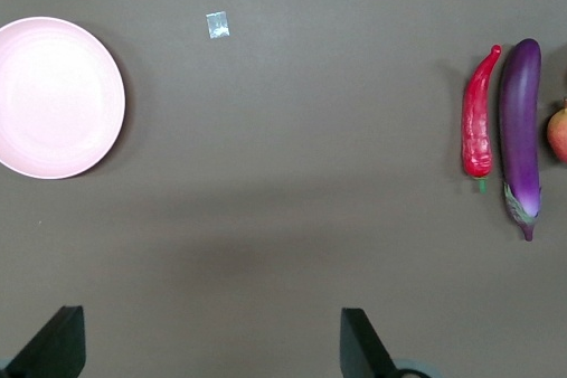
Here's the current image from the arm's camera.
Distance, please: fingertips to the small pale scrap at 217,25. Tell me briefly. Around 43.4 centimetres, I'd say.
